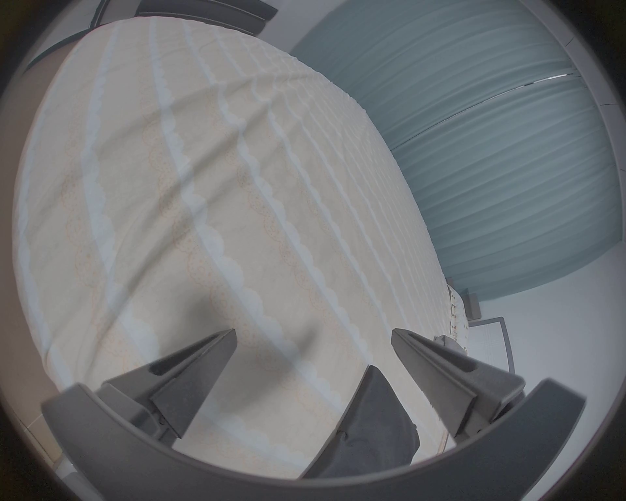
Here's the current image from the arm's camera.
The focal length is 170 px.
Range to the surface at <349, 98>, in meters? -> Approximately 0.764 meters.
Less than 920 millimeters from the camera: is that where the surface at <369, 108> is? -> No.
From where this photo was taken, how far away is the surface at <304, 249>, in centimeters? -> 18.5 centimeters, roughly.
